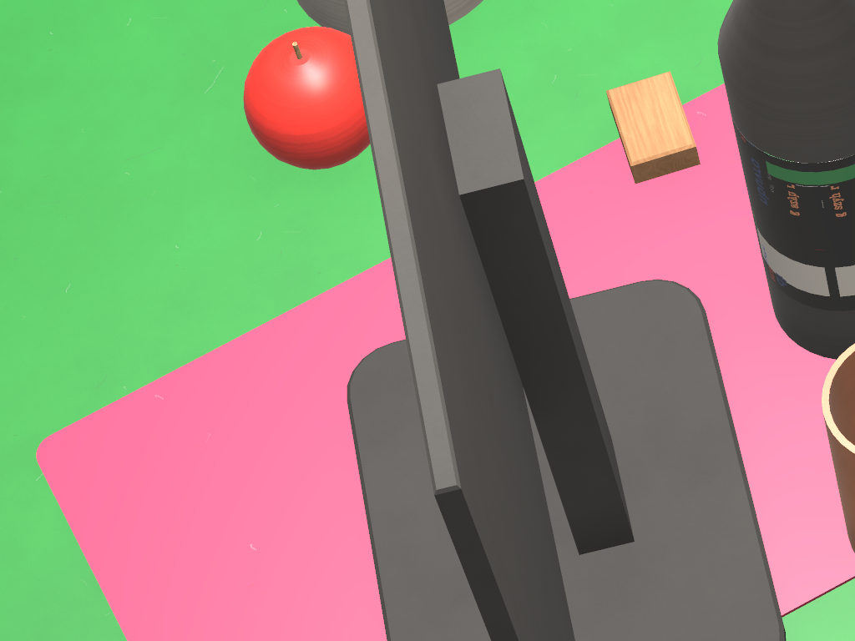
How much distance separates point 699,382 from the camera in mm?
1523

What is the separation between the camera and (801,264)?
57.92 inches

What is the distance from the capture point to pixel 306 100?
1.602 metres

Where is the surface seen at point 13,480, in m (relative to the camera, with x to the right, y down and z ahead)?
(-0.194, 0.075, 1.585)

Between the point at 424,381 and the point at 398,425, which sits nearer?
the point at 424,381

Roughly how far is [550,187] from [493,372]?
15.23 inches

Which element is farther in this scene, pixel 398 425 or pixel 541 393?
pixel 398 425

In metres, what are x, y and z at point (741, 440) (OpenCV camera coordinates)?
(0.140, 0.054, 1.513)

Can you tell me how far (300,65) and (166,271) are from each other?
121mm

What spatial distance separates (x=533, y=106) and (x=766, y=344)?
7.40 inches

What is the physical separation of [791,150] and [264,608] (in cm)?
32.1

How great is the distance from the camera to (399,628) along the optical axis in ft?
4.866

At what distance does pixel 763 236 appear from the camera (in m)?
1.481

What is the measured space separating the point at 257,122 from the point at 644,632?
1.084ft

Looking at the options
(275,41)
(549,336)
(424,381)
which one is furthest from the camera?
(275,41)

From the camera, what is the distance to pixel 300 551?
152.8 cm

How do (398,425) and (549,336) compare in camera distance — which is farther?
(398,425)

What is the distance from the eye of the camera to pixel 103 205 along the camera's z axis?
166.7cm

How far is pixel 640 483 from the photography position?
149.9cm

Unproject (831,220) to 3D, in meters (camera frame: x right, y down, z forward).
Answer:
(0.172, -0.042, 1.437)

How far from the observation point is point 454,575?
1493 millimetres

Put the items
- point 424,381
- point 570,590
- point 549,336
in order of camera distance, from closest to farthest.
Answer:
point 424,381 → point 549,336 → point 570,590

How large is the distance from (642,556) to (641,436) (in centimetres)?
6.2
